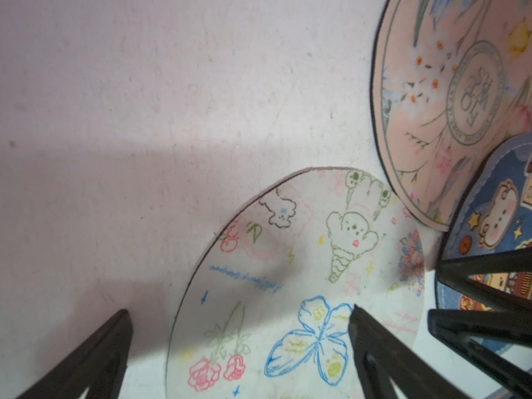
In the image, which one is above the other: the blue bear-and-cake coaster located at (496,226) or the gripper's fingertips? In the image, the blue bear-and-cake coaster located at (496,226) is above the gripper's fingertips.
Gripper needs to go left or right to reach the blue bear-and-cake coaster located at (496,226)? Pretty sure it's right.
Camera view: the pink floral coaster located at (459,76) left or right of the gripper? The answer is right.
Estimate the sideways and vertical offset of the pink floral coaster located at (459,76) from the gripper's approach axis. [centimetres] Shift 14 cm right and 9 cm up.
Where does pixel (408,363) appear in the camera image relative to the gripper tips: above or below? In the camera image, pixel (408,363) is below the gripper tips.
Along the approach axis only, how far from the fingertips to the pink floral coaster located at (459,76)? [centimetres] 10 cm forward.
